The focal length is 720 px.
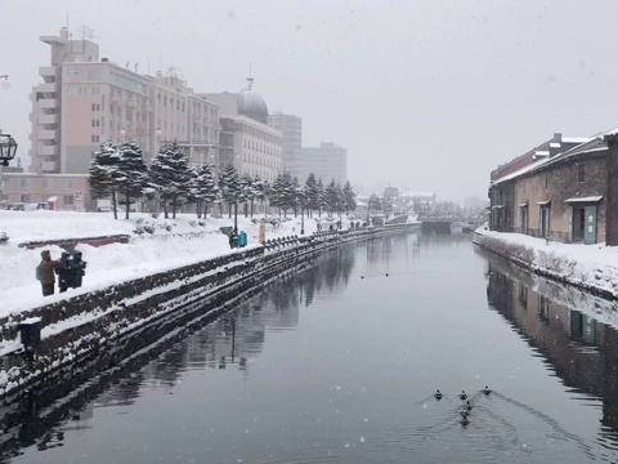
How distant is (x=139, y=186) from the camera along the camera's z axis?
5311 centimetres

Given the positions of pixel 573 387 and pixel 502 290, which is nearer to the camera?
pixel 573 387

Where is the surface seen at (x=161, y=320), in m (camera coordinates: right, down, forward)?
(-5.27, 3.16, 26.08)

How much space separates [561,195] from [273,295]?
3007 cm

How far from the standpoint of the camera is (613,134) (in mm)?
39833

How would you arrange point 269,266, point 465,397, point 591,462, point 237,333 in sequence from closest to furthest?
point 591,462
point 465,397
point 237,333
point 269,266

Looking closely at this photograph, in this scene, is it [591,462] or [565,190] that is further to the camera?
[565,190]

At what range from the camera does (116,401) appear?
1531 centimetres

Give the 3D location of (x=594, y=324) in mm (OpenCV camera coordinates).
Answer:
(10155, 3280, 25339)

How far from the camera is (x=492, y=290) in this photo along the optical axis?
37264 millimetres

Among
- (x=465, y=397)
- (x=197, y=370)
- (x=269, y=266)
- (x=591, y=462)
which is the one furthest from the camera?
(x=269, y=266)

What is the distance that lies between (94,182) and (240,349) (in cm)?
3400

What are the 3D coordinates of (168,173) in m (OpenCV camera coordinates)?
(-11.50, -4.78, 59.49)

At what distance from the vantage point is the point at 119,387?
54.1 ft

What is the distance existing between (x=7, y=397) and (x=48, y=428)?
2198mm

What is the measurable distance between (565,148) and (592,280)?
33.9 m

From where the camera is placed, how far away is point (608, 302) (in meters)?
31.3

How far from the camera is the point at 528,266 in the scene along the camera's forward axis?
5025 cm

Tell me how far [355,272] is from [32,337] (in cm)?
3350

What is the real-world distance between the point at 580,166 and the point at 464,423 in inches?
1648

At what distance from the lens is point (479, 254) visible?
70371 mm

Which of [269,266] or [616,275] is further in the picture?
[269,266]

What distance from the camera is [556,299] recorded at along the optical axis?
107 feet
